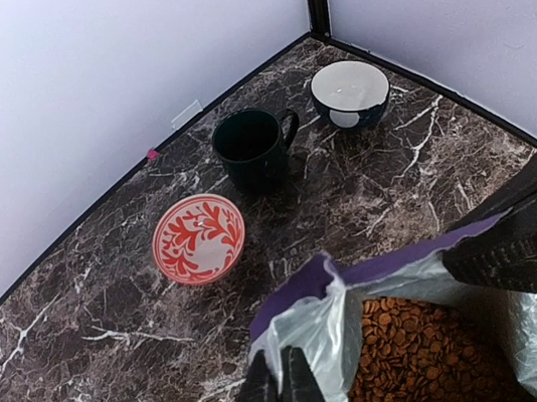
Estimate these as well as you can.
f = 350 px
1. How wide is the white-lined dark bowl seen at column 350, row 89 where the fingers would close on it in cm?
10.5
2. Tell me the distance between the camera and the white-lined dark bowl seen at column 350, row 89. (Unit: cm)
47.2
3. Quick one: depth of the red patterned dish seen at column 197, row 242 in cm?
42.2
